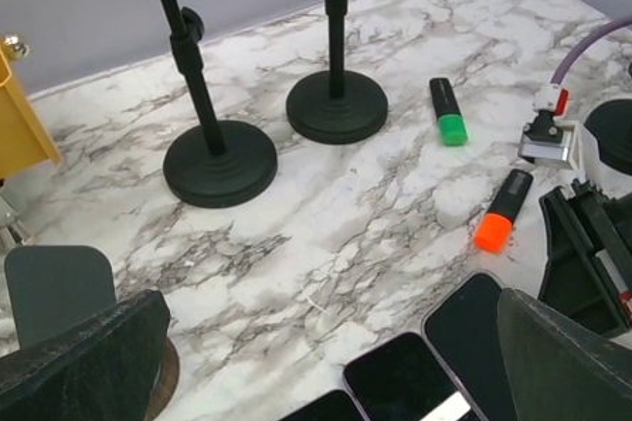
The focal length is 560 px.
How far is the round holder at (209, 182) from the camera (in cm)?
54.0
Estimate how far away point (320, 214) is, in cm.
52.7
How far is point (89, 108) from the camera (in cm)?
61.8
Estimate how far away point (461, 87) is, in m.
0.653
